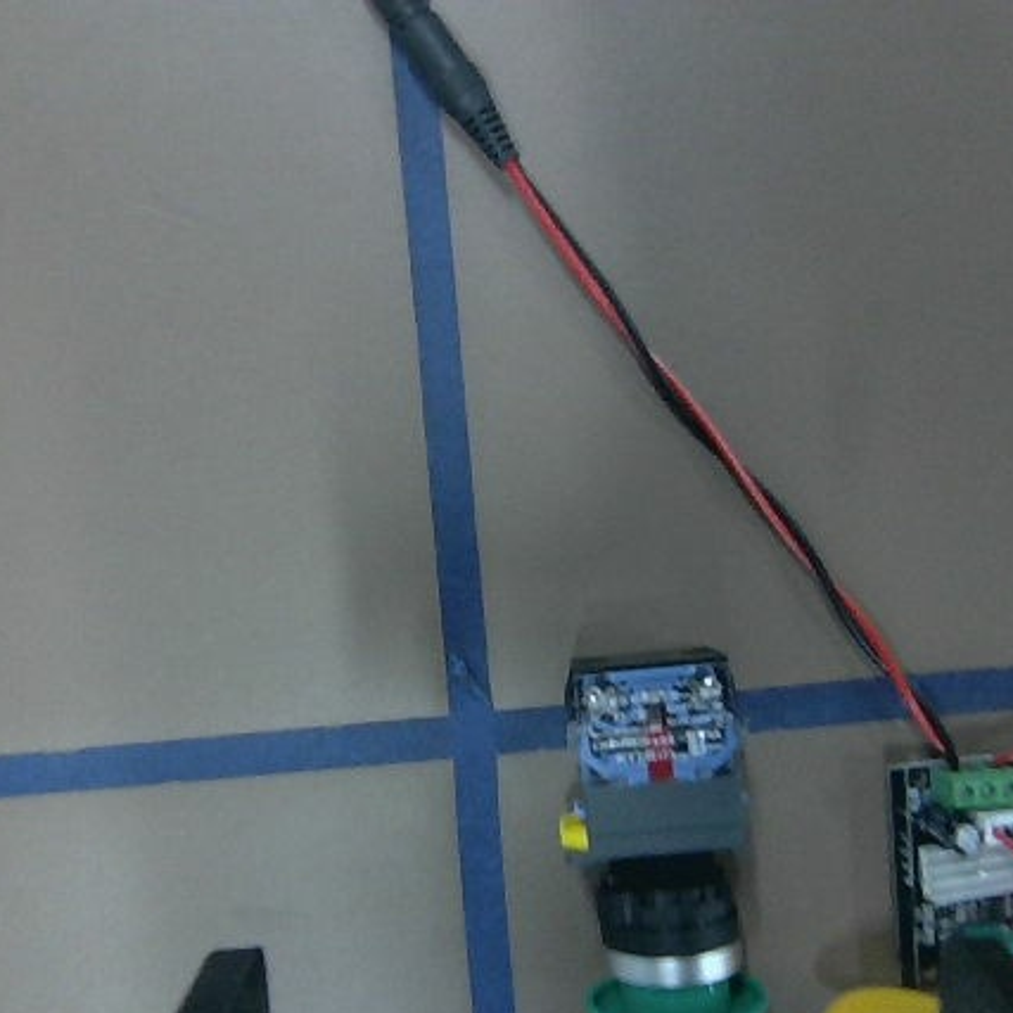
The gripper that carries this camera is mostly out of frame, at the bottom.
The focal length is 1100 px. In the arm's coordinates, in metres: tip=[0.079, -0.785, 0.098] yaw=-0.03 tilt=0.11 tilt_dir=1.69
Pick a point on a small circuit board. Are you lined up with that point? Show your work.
Small circuit board: at (959, 888)
Spot straight below the gripper: (578, 850)
Offset right in the picture: about 0.083 m
Offset up in the picture: about -0.015 m
Picture right, in the arm's axes = (cos(yaw), sin(yaw)) = (cos(-0.03), sin(-0.03)) = (1.000, -0.030)
Picture up, in the arm's axes = (-sin(yaw), cos(yaw)) = (0.030, 1.000)
Move = offset right * picture right + offset up * picture up = 0.083 * (1.000, -0.030) + (-0.015) * (0.030, 1.000) = (0.083, -0.017) m
Goal = tip + move = (0.079, -0.785) + (0.083, -0.017) = (0.162, -0.802) m
Length of the move = sqrt(0.083^2 + (-0.017)^2) = 0.085 m
Lined up (within 0.02 m)? 0.085 >= 0.02, so no
